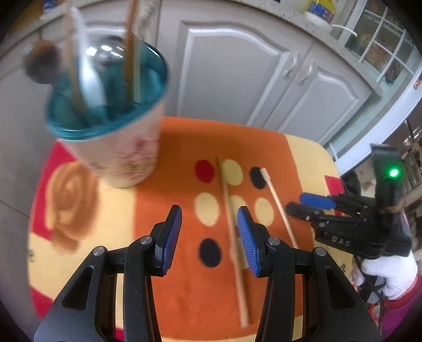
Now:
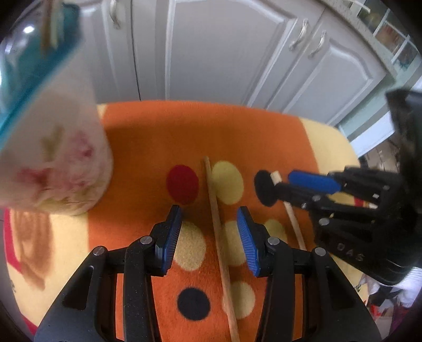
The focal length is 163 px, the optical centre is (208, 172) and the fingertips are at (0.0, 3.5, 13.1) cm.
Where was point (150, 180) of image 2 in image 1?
[183, 167]
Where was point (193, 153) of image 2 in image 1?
[211, 153]
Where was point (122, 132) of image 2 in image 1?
[164, 134]
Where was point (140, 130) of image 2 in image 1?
[175, 136]
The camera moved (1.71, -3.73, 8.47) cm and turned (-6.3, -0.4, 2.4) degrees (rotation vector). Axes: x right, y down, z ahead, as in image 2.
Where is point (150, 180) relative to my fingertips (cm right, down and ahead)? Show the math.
In image 1: (183, 167)
Lens distortion: too large to triangulate
Estimated depth ≈ 13.7 cm
Right of the camera ≈ -5.1 cm
Down from the camera ≈ 0.7 cm
Offset = (right, down, depth) − fingertips = (-5.1, 0.7, 13.7) − (0.0, 3.5, 13.1) = (-5.1, -2.8, 0.6) cm
If I closed now, would that point be between the fingertips? no
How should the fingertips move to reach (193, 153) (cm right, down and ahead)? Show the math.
In image 1: (211, 153)
Lens distortion: small
Without the rotation = (211, 153) rotated by (6.3, 0.4, -2.4) degrees = (211, 134)
Shift in y = 134 − 153 = -19 px
Pixels from centre = 134 − 172 = -38 px
Depth = (focal length × move down − pixels from centre × move ahead) ÷ shift = (163 × (-3.73) − (-38) × 8.47) ÷ (-19) = (-607.99 − (-321.86)) ÷ (-19) = -286.13 ÷ (-19) = 15.1 cm
Right of the camera = (x − centre x) × depth ÷ focal length = (193 − 208) × 15.1 ÷ 163 = -1.4 cm
Down from the camera = (y − centre y) × depth ÷ focal length = (153 − 172) × 15.1 ÷ 163 = -1.8 cm
Offset = (right, down, depth) − fingertips = (-1.4, -1.8, 15.1) − (0.0, 3.5, 13.1) = (-1.4, -5.3, 2.0) cm
If I closed now, would that point be between the fingertips? no
